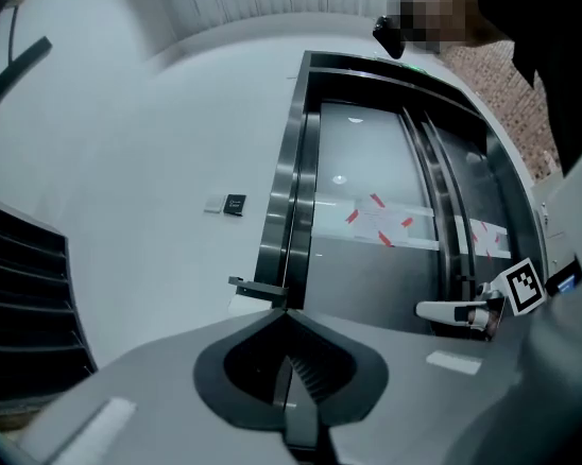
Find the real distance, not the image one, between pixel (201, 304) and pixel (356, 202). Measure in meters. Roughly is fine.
About 0.86 m.
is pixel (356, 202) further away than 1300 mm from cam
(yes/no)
No
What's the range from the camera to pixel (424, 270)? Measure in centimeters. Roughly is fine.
The camera is 68 cm from pixel (424, 270).
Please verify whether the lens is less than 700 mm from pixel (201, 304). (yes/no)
Yes
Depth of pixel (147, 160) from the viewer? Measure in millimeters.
Approximately 790 mm.
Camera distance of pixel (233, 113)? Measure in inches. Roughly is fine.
I'd say 33 in.
